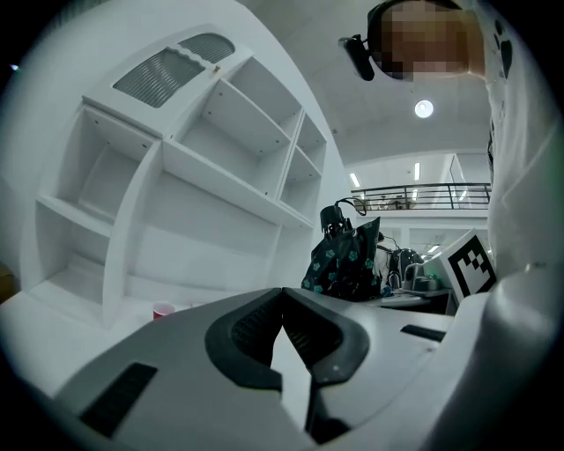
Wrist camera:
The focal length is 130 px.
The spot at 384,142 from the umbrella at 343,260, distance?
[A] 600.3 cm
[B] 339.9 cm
A
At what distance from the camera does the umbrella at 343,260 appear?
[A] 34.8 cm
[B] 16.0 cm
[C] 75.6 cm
B
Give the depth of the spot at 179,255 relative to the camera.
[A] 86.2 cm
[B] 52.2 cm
B
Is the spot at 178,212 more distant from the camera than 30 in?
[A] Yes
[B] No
B
